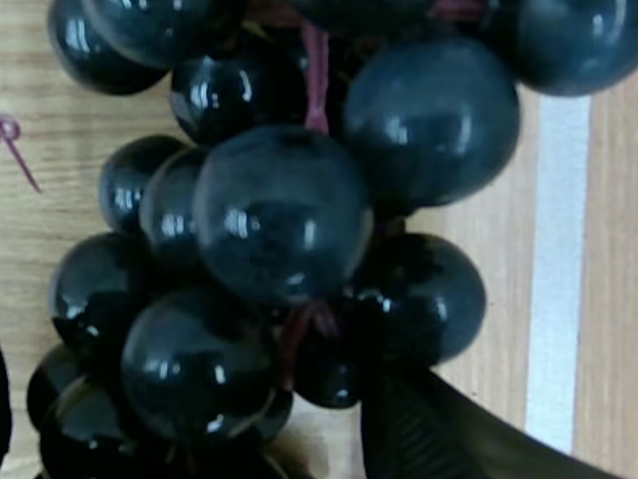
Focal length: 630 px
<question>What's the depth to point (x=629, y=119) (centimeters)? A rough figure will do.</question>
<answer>15 centimeters</answer>
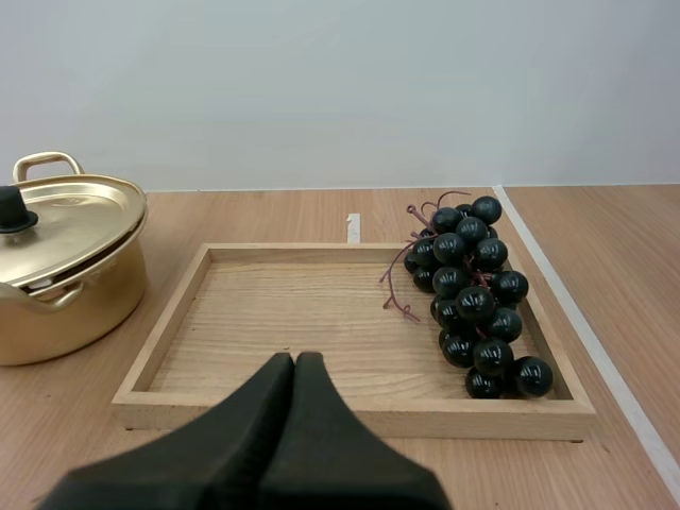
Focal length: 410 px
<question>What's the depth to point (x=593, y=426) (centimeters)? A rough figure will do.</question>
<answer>23 centimeters</answer>
